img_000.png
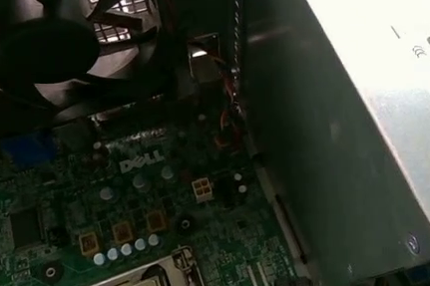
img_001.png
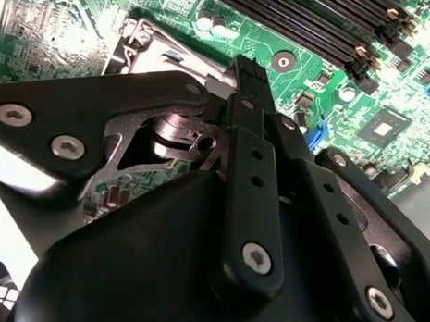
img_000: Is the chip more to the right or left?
left
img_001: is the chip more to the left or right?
right
